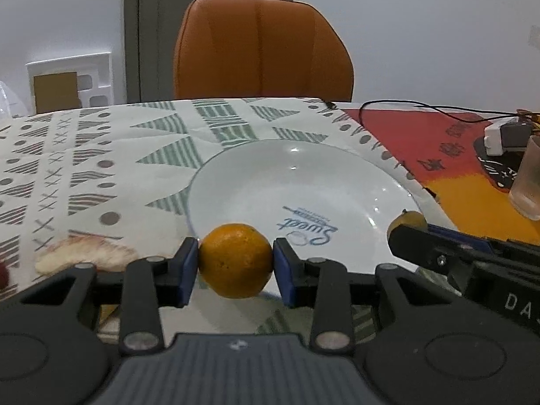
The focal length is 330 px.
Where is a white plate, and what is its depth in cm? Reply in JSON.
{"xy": [319, 196], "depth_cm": 32.6}
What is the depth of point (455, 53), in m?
0.76
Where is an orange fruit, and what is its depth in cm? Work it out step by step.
Location: (234, 254)
Endpoints: (235, 223), (235, 298)
Apparent size = 298 - 223 = 75 px
True size: about 3.2 cm
Depth = focal length * true size / apparent size = 330 * 3.2 / 75 = 14.1 cm
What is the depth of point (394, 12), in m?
0.96
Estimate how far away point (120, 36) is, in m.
1.48
